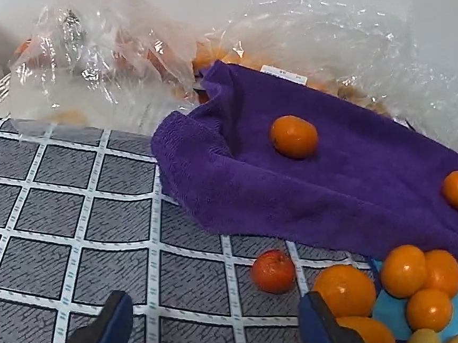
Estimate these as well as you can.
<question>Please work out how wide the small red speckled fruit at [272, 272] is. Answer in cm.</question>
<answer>About 2.4 centimeters.</answer>
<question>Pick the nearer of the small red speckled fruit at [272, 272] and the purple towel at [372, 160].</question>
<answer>The small red speckled fruit.</answer>
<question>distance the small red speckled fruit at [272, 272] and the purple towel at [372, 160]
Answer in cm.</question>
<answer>About 22.4 centimeters.</answer>
